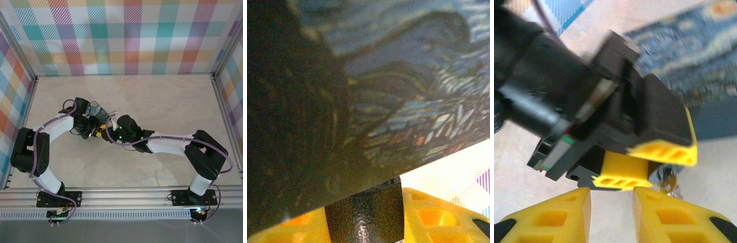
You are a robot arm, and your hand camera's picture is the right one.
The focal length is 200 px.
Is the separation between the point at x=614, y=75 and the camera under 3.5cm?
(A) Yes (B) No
B
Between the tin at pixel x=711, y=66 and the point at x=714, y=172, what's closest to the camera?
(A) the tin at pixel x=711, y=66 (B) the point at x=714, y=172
A
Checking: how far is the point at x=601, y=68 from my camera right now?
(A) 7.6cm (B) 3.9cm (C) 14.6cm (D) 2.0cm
A
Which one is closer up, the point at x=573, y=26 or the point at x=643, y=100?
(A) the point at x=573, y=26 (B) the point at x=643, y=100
B
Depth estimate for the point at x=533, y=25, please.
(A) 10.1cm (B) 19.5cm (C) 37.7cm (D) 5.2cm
A
